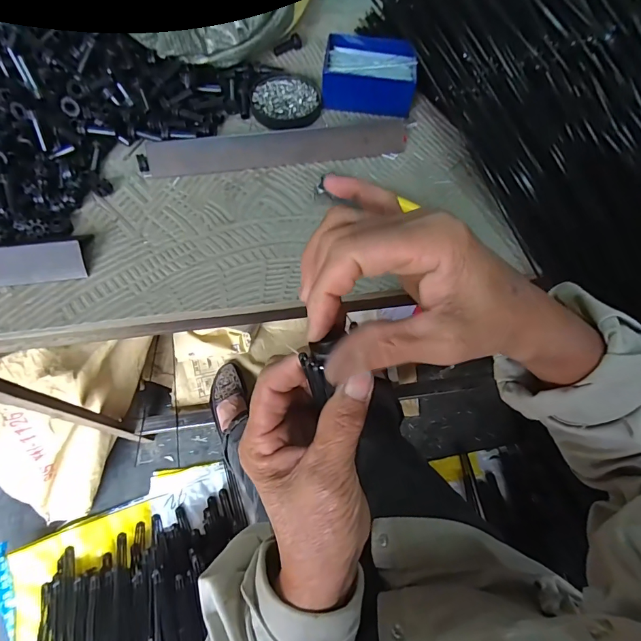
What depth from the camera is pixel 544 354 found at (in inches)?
7.54

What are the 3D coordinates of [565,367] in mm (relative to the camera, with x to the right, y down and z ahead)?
(132, 25, 207)

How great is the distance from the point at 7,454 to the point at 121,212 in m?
0.668

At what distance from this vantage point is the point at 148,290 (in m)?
0.364

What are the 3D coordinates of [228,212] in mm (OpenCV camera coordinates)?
(-97, -113, 405)

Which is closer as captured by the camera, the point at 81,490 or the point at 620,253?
the point at 620,253

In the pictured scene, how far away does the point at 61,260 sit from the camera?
0.356 metres

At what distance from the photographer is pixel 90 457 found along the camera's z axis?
2.974ft

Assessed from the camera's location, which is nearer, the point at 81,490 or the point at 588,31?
the point at 588,31

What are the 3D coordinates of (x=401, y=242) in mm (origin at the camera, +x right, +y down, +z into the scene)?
(32, -31, 154)

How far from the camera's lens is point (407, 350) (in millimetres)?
157

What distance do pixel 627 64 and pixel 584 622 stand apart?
497 mm

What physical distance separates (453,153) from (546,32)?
0.151 metres

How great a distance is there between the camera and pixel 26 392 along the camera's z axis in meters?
0.632

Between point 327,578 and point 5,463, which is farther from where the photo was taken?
point 5,463

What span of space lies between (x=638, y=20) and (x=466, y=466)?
97.6 centimetres

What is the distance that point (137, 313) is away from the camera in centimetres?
35.2

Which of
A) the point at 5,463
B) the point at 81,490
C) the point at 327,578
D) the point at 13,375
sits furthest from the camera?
the point at 81,490

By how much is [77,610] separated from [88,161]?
3.230 ft

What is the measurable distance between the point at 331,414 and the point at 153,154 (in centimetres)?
37.1

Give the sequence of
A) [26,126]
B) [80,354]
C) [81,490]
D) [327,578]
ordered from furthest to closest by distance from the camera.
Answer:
1. [81,490]
2. [80,354]
3. [26,126]
4. [327,578]

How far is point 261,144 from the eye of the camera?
0.435m

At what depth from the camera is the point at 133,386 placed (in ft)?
3.020
